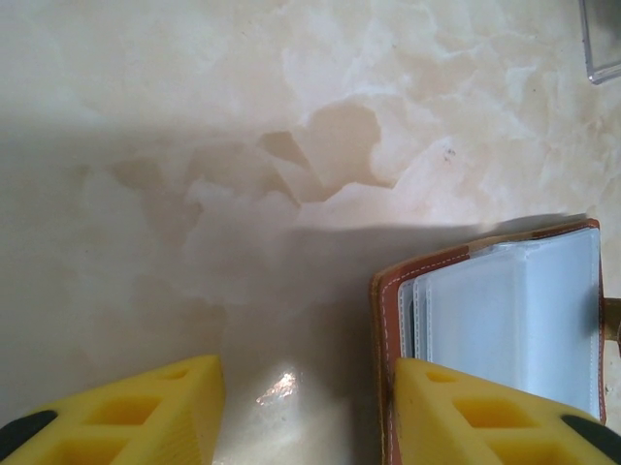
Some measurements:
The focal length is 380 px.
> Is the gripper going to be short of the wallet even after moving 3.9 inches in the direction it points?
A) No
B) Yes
A
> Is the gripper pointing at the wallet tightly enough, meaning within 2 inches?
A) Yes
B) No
B
